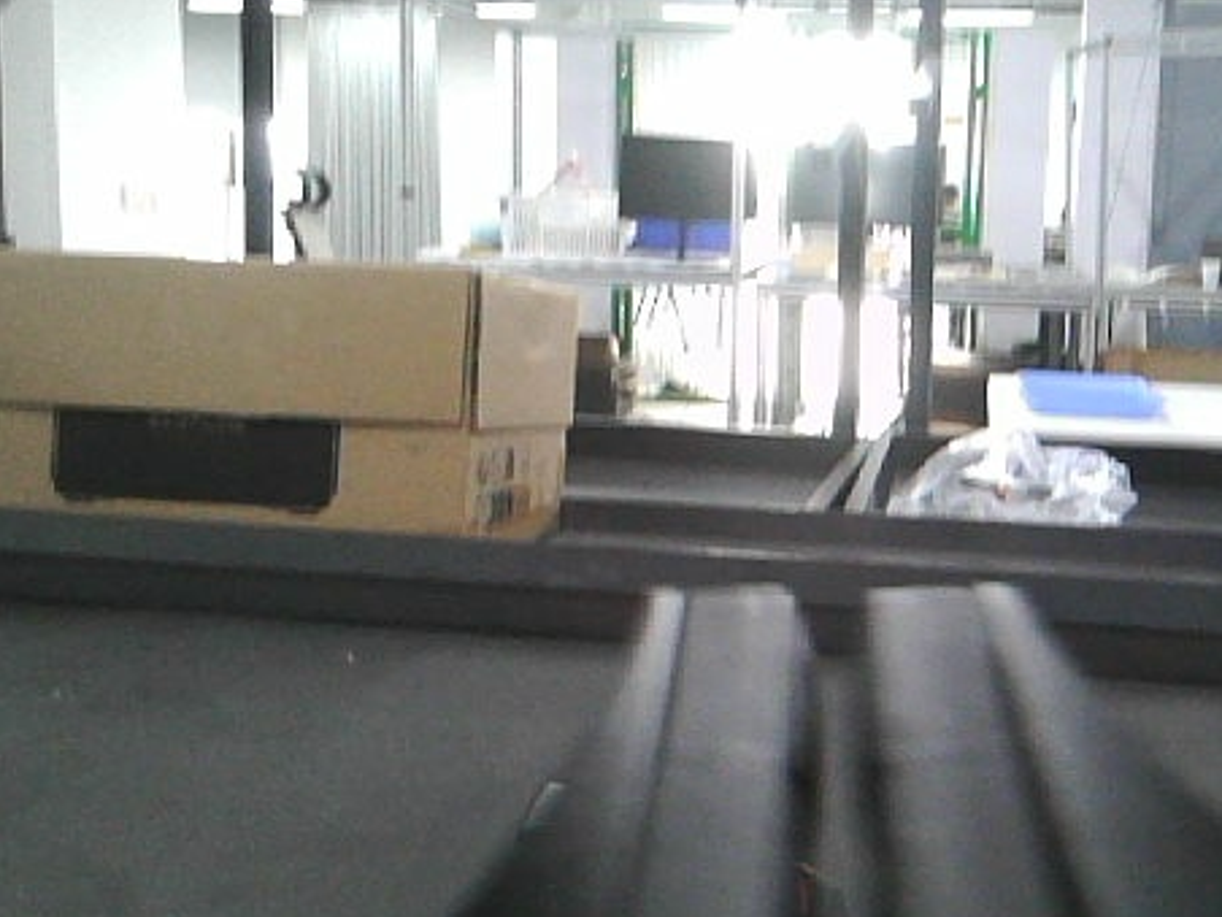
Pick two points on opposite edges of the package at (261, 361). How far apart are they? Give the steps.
True size ≈ 21.8 cm
Opposite edges: (256, 520), (265, 263)
Apparent size = sqrt((265 - 256)^2 + (520 - 263)^2) = 257 px
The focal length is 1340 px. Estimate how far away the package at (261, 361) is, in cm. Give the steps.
Depth = focal length * true size / apparent size = 1340 * 21.8 / 257 = 113.7 cm
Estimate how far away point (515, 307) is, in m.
1.18
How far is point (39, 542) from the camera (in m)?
1.15
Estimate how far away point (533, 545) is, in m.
1.08
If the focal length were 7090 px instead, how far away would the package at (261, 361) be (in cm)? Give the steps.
Depth = focal length * true size / apparent size = 7090 * 21.8 / 257 = 601.4 cm
